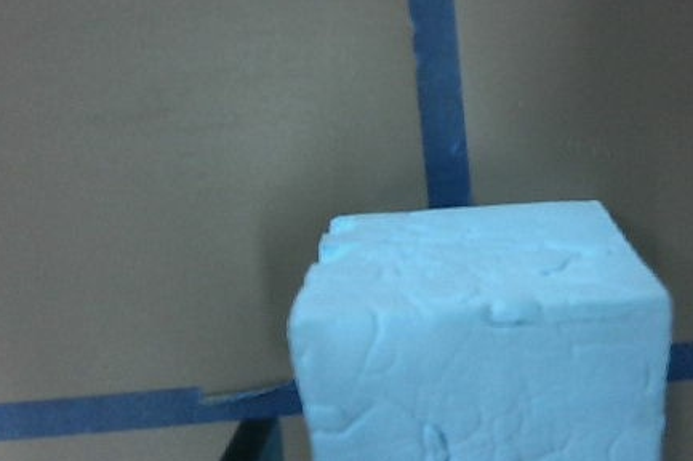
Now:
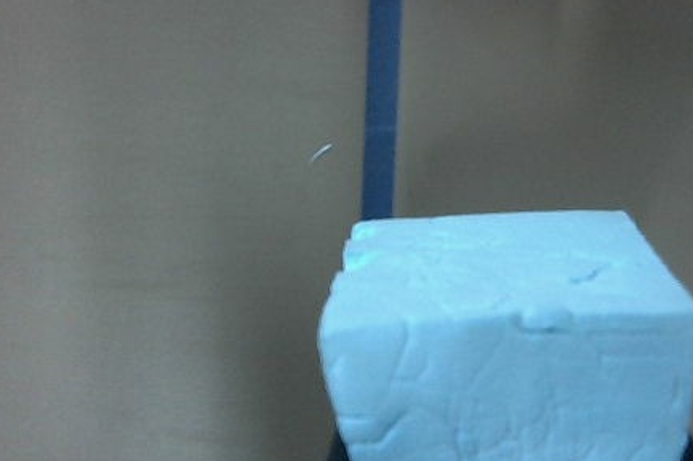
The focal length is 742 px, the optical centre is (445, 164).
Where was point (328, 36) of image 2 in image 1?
out of view
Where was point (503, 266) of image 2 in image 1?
moved
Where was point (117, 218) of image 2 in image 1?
[77, 23]
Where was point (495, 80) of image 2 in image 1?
out of view
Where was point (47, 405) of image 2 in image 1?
[30, 294]
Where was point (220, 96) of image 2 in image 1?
out of view
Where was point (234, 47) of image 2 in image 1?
out of view
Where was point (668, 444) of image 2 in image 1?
moved
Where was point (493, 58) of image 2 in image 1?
out of view
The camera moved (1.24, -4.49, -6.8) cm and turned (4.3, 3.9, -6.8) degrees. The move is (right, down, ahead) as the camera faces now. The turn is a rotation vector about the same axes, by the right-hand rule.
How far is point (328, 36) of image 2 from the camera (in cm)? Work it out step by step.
In image 1: out of view, so can't triangulate
Depth ≈ 22.0 cm
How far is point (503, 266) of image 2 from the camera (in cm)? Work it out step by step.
In image 1: it moved, so can't triangulate
Depth ≈ 12.9 cm
